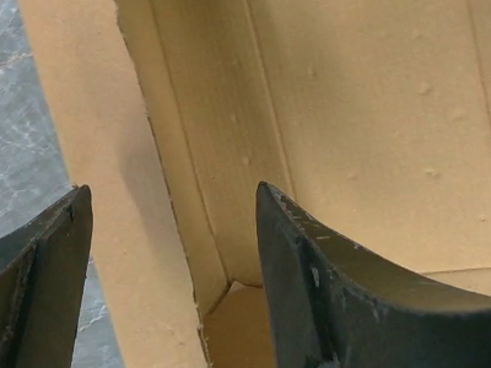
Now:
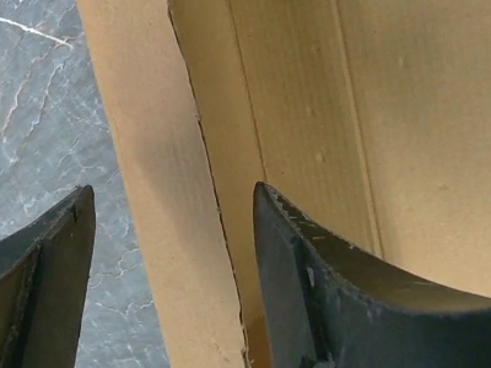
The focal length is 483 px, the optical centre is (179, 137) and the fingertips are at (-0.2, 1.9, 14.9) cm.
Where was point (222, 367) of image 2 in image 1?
[178, 351]
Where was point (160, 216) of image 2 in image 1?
[112, 214]
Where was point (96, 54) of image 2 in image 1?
[43, 66]
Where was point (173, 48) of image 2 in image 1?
[123, 54]
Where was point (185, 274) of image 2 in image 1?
[139, 266]
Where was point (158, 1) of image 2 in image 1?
[107, 12]
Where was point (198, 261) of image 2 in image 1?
[152, 253]
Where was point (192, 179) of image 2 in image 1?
[144, 176]
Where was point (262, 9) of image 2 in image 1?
[187, 29]
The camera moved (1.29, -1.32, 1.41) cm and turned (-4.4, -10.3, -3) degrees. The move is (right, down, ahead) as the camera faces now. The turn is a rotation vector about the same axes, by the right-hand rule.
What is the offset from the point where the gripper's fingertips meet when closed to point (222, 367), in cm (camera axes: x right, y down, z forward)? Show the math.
Same point in image 1: (178, 351)
Lens distortion: small
With the camera's turn undone = (178, 351) rotated by (4.4, 10.3, 3) degrees = (254, 312)
Shift in y = 312 - 367 = -55 px
Pixels from centre = 312 - 137 = 175 px
Depth = (focal length × move down - pixels from centre × move ahead) / shift = (483 × (-1.32) - 175 × 1.41) / (-55) = (-637.56 - 246.75) / (-55) = -884.31 / (-55) = 16.1 cm
Right of the camera = (x - centre x) × depth / focal length = (222 - 179) × 16.1 / 483 = 1.4 cm
Down from the camera = (y - centre y) × depth / focal length = (367 - 137) × 16.1 / 483 = 7.7 cm
From the fingertips = (right, down, depth) - fingertips = (1.4, 7.7, 16.1) - (-0.2, 1.9, 14.9) = (1.6, 5.8, 1.2) cm
If I closed now, would that point be between the fingertips? no
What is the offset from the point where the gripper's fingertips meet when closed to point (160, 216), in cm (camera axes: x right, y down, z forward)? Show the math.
Same point in image 1: (112, 214)
Lens distortion: small
With the camera's turn undone = (112, 214) rotated by (4.4, 10.3, 3) degrees = (197, 174)
Shift in y = 174 - 216 = -42 px
Pixels from centre = 174 - 137 = 37 px
Depth = (focal length × move down - pixels from centre × move ahead) / shift = (483 × (-1.32) - 37 × 1.41) / (-42) = (-637.56 - 52.17) / (-42) = -689.73 / (-42) = 16.4 cm
Right of the camera = (x - centre x) × depth / focal length = (160 - 179) × 16.4 / 483 = -0.6 cm
Down from the camera = (y - centre y) × depth / focal length = (216 - 137) × 16.4 / 483 = 2.7 cm
From the fingertips = (right, down, depth) - fingertips = (-0.6, 2.7, 16.4) - (-0.2, 1.9, 14.9) = (-0.4, 0.8, 1.5) cm
If I closed now, would that point be between the fingertips? maybe
